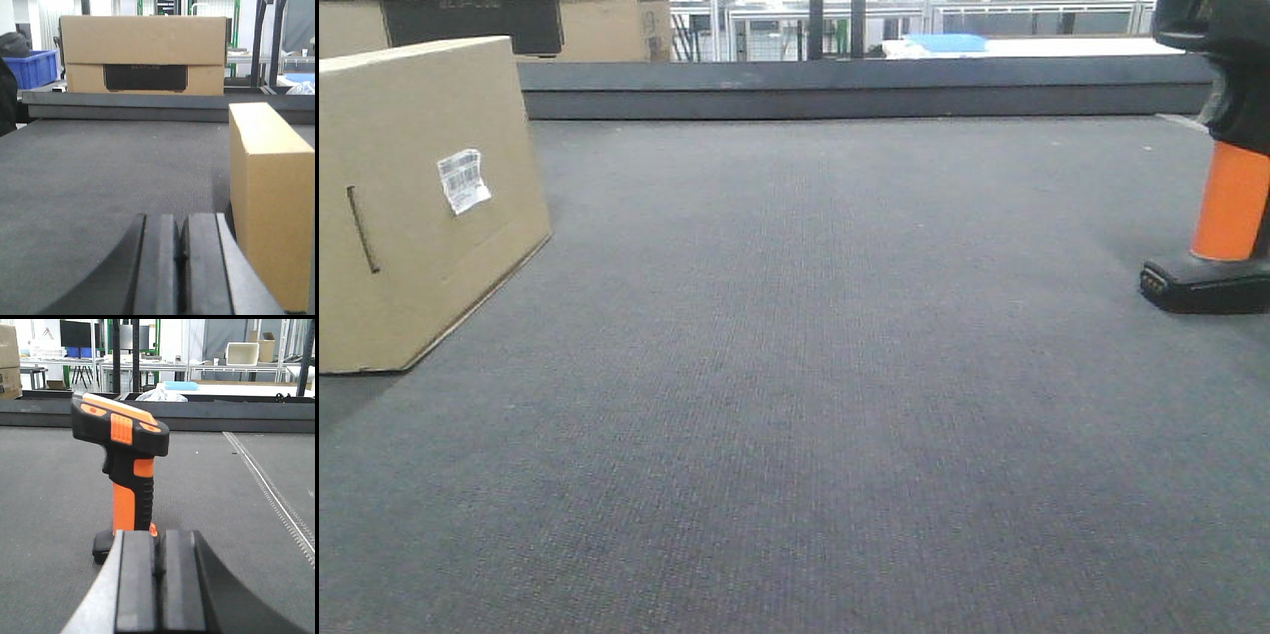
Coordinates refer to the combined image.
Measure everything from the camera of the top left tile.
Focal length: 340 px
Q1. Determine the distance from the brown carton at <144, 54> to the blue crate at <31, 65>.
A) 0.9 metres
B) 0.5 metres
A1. A

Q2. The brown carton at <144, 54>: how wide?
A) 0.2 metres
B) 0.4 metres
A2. A

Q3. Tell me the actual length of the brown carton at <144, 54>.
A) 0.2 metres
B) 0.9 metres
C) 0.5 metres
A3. C

